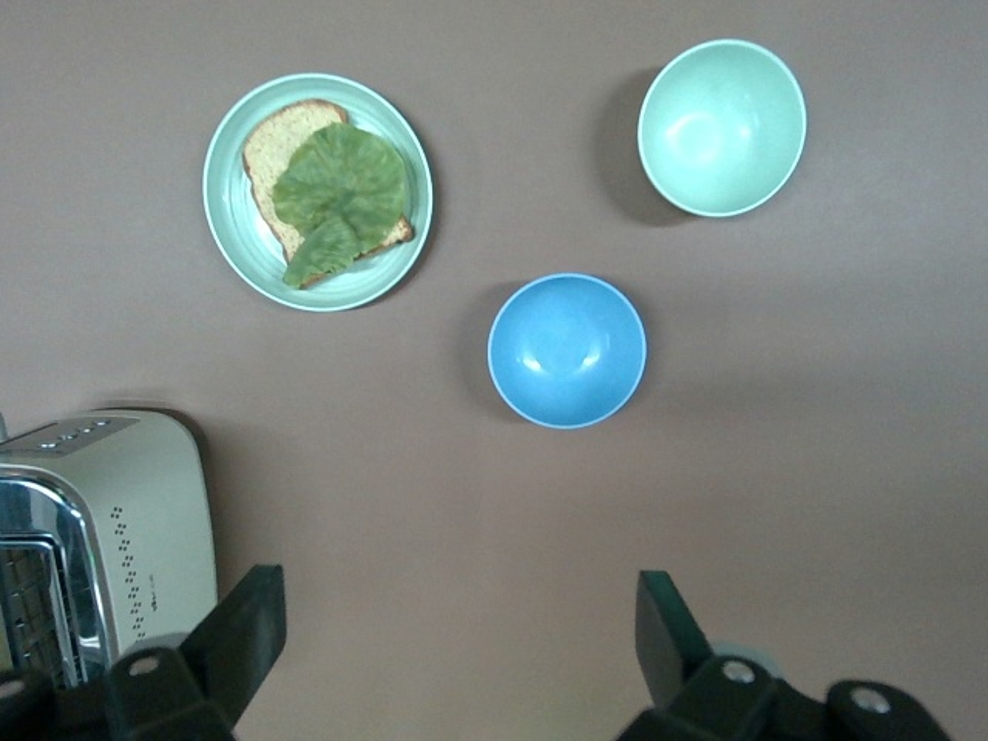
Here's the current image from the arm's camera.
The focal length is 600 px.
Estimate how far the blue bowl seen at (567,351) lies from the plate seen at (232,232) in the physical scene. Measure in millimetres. 318 mm
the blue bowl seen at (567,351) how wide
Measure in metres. 0.138 m
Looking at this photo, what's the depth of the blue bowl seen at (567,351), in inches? 21.8 in
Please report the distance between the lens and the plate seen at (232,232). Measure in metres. 0.527 m
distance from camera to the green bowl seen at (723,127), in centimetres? 51.6 cm
